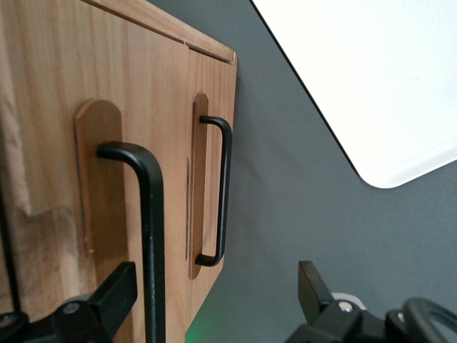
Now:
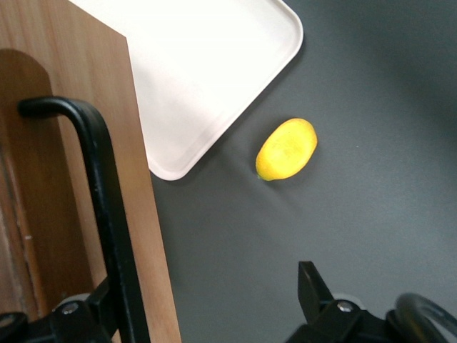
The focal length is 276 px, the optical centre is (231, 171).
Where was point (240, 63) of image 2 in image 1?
out of view
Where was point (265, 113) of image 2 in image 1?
out of view
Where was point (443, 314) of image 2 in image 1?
on the gripper
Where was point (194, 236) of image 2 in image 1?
[373, 245]
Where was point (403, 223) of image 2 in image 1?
out of view
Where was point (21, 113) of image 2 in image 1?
moved
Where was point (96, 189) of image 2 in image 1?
on the gripper
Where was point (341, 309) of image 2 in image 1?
on the gripper
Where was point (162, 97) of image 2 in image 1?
[398, 96]
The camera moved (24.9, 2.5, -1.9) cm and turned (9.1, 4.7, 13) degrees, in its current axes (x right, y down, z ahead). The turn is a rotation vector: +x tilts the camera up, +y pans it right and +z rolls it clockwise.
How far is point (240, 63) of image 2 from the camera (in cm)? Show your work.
Same point in image 1: out of view, so can't triangulate
Depth by eye ≈ 35.2 cm
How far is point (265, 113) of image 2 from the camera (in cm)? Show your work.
Same point in image 1: out of view, so can't triangulate
Depth by eye ≈ 35.8 cm
